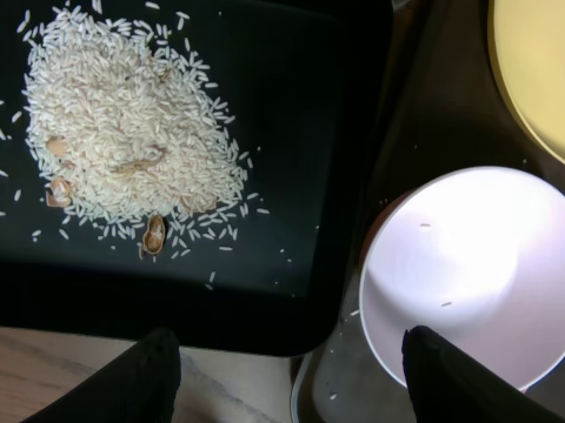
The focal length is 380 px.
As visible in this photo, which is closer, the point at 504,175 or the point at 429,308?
the point at 504,175

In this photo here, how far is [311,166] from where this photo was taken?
8.42 inches

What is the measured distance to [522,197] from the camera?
0.629 feet

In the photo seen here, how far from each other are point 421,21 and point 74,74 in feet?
0.61

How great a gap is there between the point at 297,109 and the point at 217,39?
2.18 inches

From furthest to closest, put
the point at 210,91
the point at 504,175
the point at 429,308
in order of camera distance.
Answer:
the point at 429,308
the point at 210,91
the point at 504,175

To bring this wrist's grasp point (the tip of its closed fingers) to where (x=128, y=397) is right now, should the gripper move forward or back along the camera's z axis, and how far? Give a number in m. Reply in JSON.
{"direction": "back", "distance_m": 0.025}

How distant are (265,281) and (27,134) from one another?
14.9 centimetres

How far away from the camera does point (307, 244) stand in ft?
0.72

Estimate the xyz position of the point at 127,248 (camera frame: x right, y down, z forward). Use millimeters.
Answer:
(-86, 21, 213)

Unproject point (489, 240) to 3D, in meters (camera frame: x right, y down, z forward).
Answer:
(0.124, 0.017, 0.225)

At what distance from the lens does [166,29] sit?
198 millimetres

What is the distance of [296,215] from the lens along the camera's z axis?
0.22 metres

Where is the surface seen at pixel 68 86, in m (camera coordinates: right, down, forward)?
(-0.109, -0.064, 0.196)

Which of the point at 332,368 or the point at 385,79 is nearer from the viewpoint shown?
the point at 385,79

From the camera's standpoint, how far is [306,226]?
219 millimetres

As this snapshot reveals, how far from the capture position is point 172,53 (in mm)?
200

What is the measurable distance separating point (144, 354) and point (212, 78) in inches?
6.32

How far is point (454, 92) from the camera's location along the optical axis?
21.3 cm

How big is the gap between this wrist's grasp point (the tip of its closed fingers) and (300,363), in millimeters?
150

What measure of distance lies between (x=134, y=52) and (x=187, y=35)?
1.12 inches

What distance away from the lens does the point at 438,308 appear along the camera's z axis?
9.01 inches

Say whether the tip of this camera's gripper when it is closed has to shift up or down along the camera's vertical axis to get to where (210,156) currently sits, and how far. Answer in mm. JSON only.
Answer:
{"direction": "up", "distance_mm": 63}

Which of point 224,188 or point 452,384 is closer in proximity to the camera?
point 452,384

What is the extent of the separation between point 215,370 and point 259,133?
0.14 meters

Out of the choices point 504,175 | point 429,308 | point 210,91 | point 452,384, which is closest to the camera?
point 452,384

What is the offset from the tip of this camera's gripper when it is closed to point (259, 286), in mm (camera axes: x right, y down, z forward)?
(-14, 9, 127)
